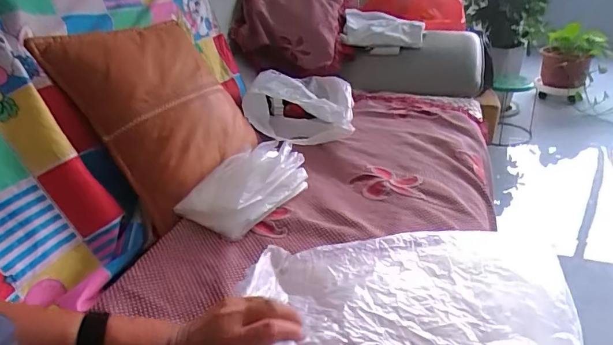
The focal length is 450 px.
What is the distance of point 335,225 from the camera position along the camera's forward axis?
79.1 cm

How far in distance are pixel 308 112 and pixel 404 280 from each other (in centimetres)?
61.7

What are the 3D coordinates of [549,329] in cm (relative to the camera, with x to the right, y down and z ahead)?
(32.5, 21.1, 60.5)

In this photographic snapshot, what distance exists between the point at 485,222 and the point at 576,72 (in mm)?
1514

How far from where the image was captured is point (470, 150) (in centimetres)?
103.6

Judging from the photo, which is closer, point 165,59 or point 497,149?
point 165,59

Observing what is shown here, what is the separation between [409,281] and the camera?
623mm

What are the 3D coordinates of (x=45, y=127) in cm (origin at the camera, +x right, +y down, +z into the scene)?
(-41.5, -7.2, 71.9)

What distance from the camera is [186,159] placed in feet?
2.695

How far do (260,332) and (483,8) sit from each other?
1795 millimetres

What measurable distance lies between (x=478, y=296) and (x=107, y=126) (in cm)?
65.1

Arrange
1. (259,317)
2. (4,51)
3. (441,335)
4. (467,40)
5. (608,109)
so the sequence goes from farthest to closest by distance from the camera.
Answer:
1. (608,109)
2. (467,40)
3. (4,51)
4. (441,335)
5. (259,317)

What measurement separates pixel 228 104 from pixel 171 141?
0.221m

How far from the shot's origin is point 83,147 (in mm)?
758

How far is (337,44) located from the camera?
56.26 inches

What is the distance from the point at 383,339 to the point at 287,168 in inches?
16.29

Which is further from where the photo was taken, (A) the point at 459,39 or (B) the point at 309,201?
(A) the point at 459,39

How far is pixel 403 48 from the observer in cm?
140.5

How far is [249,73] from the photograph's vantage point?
1.373 metres

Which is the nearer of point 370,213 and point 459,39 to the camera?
point 370,213

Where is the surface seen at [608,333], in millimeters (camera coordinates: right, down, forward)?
(751, 401, 1122)

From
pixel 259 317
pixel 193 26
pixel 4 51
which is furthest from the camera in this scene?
pixel 193 26

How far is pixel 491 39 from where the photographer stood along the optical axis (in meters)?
1.840
